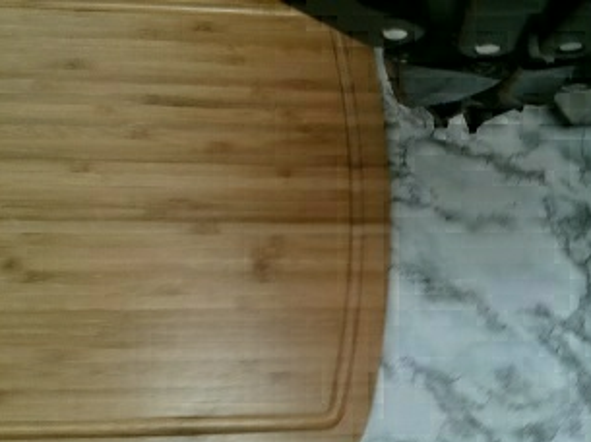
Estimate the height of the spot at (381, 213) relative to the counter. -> 1.7 cm
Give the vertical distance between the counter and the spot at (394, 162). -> 0.0 cm
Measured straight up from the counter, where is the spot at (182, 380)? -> 1.8 cm
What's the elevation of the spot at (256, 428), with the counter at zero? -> 1.8 cm
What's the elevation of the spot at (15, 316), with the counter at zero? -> 1.8 cm
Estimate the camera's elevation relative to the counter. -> 38.0 cm
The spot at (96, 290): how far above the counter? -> 1.8 cm
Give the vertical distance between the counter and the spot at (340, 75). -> 1.8 cm
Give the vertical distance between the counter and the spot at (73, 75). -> 2.0 cm
